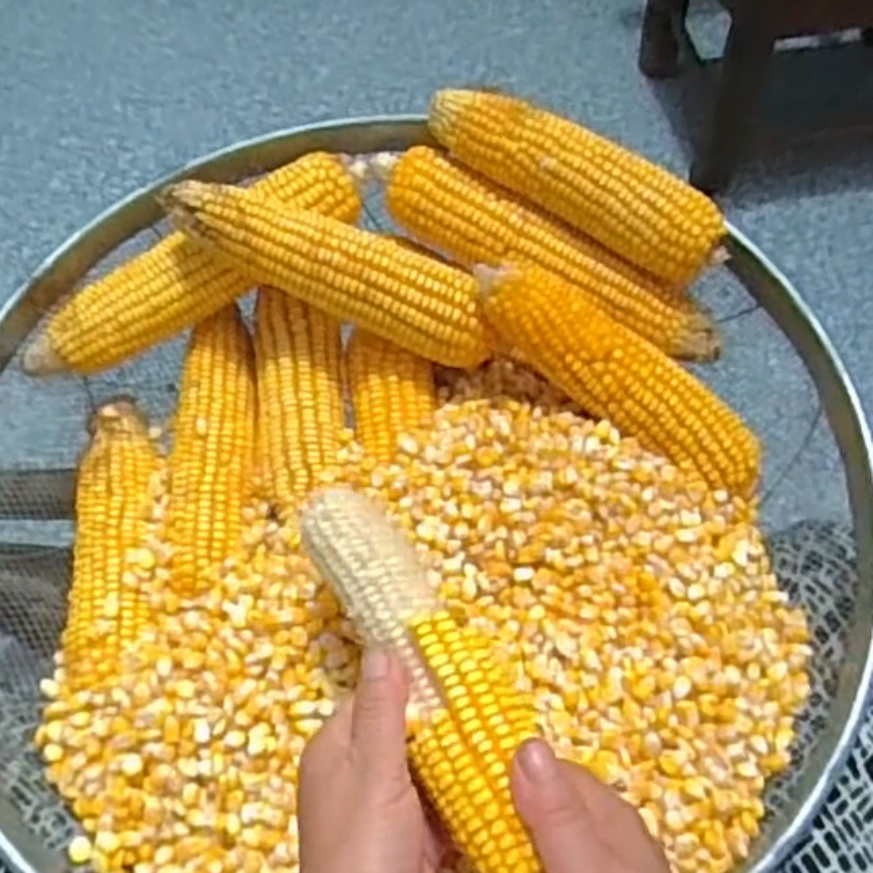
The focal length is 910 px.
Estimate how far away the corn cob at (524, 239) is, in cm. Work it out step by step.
Endpoints: (390, 169), (707, 360)
Physical size: about 23.3 cm
Size in the image = sqrt((707 - 390)^2 + (360 - 169)^2) = 370 px
Depth = focal length * physical size / size in the image = 910 * 23.3 / 370 = 57.3 cm
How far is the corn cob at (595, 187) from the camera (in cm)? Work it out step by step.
Endpoints: (437, 91), (714, 255)
Physical size: about 19.6 cm
Size in the image = sqrt((714 - 437)^2 + (255 - 91)^2) = 322 px
Depth = focal length * physical size / size in the image = 910 * 19.6 / 322 = 55.4 cm
